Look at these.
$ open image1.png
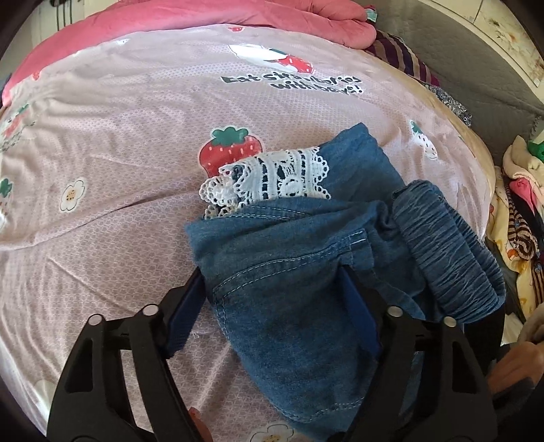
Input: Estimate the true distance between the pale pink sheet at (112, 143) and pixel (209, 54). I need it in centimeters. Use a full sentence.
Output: The real-world distance between the pale pink sheet at (112, 143) and pixel (209, 54) is approximately 24.3 cm.
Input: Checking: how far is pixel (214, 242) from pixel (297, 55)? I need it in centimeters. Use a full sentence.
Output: From pixel (214, 242) to pixel (297, 55) it is 41.9 cm.
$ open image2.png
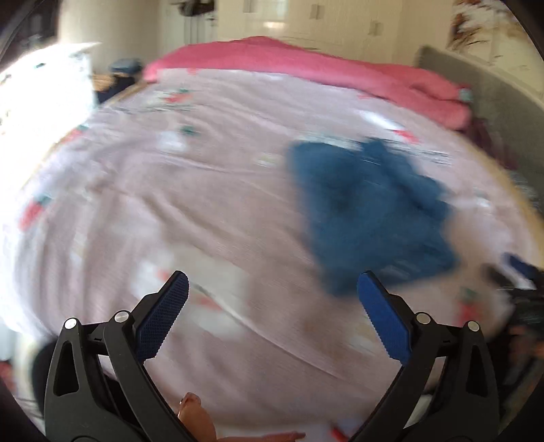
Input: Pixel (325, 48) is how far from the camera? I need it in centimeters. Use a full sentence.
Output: Pixel (325, 48) is at a depth of 195.4 cm.
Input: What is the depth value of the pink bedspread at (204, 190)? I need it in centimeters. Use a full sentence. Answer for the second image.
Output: In camera coordinates, the pink bedspread at (204, 190) has a depth of 21.5 cm.
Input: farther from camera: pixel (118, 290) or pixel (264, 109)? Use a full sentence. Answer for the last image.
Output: Looking at pixel (118, 290) and pixel (264, 109), the one further back is pixel (264, 109).
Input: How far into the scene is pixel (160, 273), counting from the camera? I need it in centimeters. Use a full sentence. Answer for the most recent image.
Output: In camera coordinates, pixel (160, 273) has a depth of 14.9 cm.
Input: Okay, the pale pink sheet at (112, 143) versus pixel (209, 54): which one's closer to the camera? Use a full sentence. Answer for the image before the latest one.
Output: When the pale pink sheet at (112, 143) and pixel (209, 54) are compared by distance to the camera, the closer is the pale pink sheet at (112, 143).
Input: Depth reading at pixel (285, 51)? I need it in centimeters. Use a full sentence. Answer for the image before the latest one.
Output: The z-distance from the camera to pixel (285, 51) is 32.8 cm.
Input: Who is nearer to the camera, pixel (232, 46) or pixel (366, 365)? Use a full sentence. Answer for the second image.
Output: For pixel (232, 46) versus pixel (366, 365), closer to the camera is pixel (366, 365).
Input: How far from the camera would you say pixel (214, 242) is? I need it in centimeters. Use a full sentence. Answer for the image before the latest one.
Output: The distance from the camera to pixel (214, 242) is 10.2 cm.
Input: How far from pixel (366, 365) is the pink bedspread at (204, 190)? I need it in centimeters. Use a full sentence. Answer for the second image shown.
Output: The Euclidean distance from the pink bedspread at (204, 190) to pixel (366, 365) measures 23.1 cm.
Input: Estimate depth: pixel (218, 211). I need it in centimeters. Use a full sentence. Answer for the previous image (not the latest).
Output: The scene depth at pixel (218, 211) is 11.3 cm.
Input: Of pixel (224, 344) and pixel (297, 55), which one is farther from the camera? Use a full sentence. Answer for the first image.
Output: Ranking pixel (297, 55) and pixel (224, 344) by depth, the farther comes out as pixel (297, 55).
